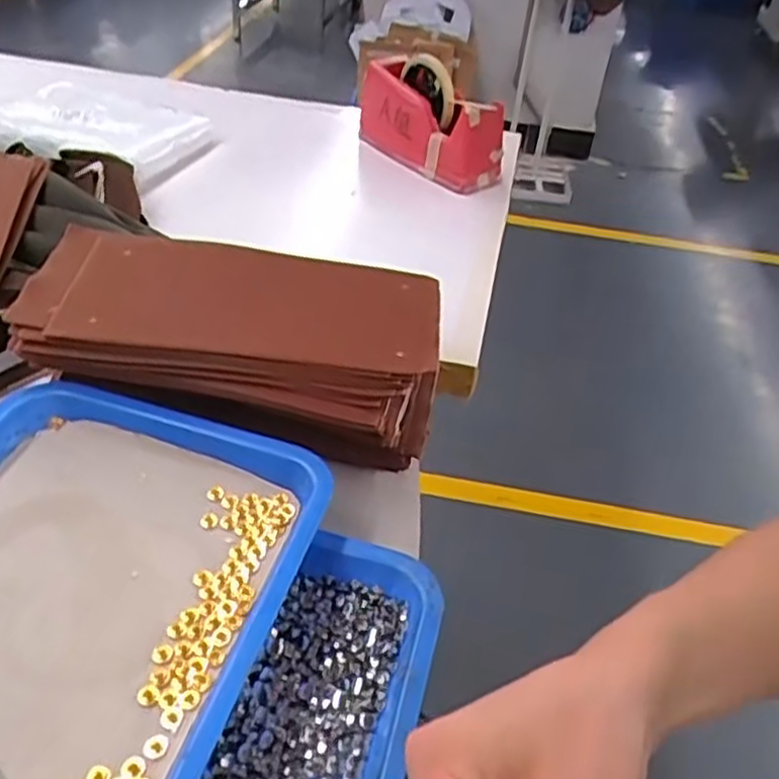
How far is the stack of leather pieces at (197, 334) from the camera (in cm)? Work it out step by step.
Edges: (5, 312), (437, 384)
Actual size ~ 31.5 cm
Apparent size = sqrt((437 - 5)**2 + (384 - 312)**2) = 438 px
Focal length ~ 750 px
Distance from the camera = focal length * actual size / apparent size = 750 * 31.5 / 438 = 53.9 cm
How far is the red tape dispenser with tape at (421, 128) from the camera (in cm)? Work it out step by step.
Edges: (363, 79), (502, 158)
Actual size ~ 19.5 cm
Apparent size = sqrt((502 - 363)**2 + (158 - 79)**2) = 160 px
Distance from the camera = focal length * actual size / apparent size = 750 * 19.5 / 160 = 91.4 cm
